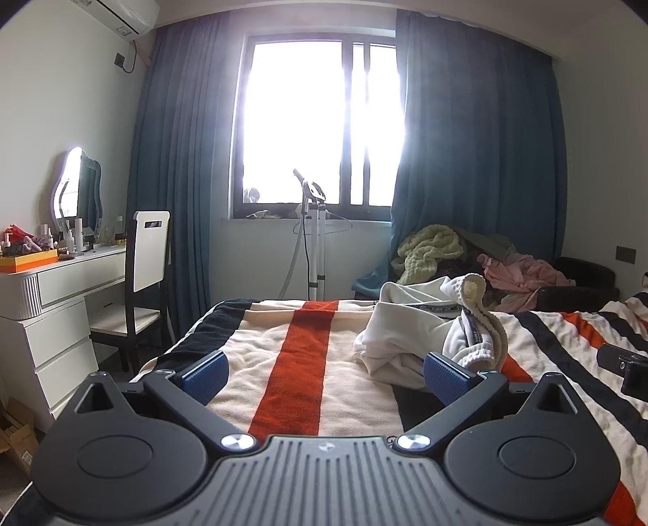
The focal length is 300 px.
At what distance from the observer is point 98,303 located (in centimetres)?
140.9

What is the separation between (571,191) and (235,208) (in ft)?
8.595

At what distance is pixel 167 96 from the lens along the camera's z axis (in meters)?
1.712

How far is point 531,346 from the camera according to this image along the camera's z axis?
0.648m

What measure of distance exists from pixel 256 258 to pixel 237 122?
1.031 metres

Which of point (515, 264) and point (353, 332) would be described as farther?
point (515, 264)

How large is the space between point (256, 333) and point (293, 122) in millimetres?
1862

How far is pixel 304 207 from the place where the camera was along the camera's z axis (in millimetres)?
1747

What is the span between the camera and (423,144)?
177.6cm

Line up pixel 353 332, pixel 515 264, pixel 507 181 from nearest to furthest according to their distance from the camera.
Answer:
pixel 353 332 < pixel 515 264 < pixel 507 181

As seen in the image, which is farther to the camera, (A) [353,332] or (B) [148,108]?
(B) [148,108]

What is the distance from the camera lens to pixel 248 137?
2021mm

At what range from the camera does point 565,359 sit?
1.882 feet

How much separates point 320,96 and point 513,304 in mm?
1913

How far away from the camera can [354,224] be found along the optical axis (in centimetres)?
198.4

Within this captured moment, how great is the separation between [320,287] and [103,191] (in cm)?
164.3

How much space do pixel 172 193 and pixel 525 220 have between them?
8.390ft

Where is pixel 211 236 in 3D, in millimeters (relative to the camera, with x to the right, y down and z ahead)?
(-827, -330, 2036)

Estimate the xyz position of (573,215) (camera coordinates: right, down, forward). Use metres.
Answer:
(1.919, -0.526, 1.744)

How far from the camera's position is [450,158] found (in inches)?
70.42

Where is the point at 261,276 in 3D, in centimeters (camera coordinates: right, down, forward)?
(-45.9, -4.6, 207.0)

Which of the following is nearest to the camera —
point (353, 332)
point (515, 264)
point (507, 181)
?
point (353, 332)
